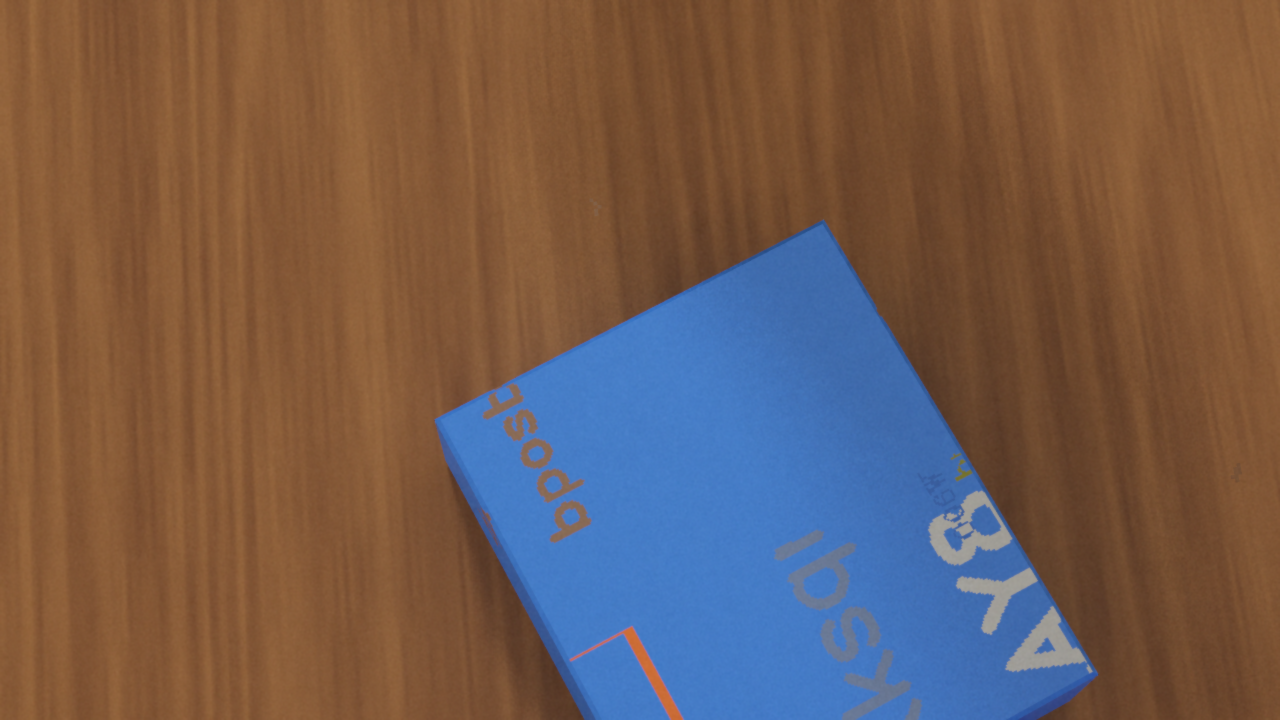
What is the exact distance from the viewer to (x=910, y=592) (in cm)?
38.3

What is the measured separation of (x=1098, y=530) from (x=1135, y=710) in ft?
0.104

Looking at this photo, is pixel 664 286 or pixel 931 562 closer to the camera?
pixel 931 562

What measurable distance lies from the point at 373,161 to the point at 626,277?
2.02 inches

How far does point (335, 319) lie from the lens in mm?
425

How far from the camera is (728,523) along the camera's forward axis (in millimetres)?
386

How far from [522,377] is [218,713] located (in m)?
0.078

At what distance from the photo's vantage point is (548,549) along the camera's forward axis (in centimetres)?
38.4

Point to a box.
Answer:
(758, 516)

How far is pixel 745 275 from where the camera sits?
0.399 m

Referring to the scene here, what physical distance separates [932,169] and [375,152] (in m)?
0.102

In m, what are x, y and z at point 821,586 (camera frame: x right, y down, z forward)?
(0.029, 0.036, 0.383)

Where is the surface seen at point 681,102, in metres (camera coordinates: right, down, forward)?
(0.008, -0.047, 0.438)

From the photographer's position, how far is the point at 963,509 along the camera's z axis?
15.23 inches

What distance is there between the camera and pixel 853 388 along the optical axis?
0.393 m

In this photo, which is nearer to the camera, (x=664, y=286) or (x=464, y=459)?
(x=464, y=459)

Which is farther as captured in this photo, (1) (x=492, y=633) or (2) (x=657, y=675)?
(1) (x=492, y=633)

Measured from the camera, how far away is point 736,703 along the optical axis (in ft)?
1.237
